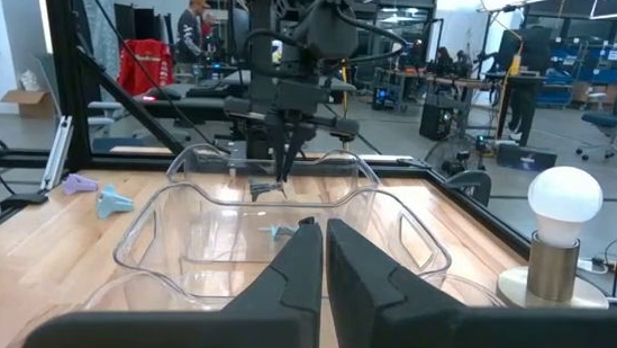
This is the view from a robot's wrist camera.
Which one is more distant from the lens: pixel 604,63 or pixel 497,118? Format: JSON
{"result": "pixel 604,63"}
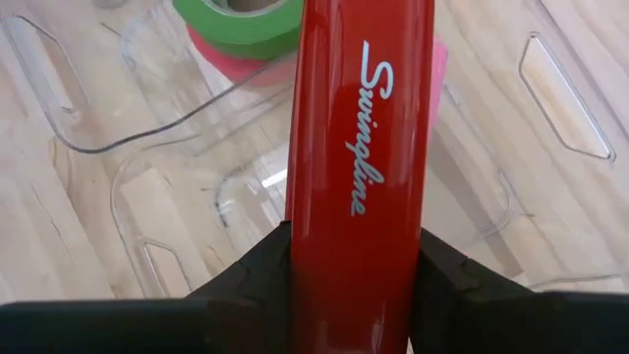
Which one is more distant from the lens: pixel 427,267 or pixel 101,241? Format: JSON
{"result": "pixel 101,241"}
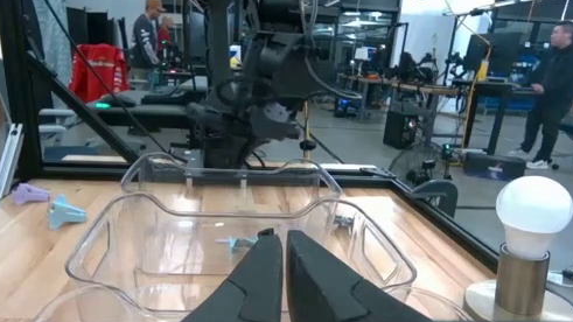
Which one is more distant from the lens: pixel 403,11 or pixel 33,125? Format: JSON
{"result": "pixel 403,11"}
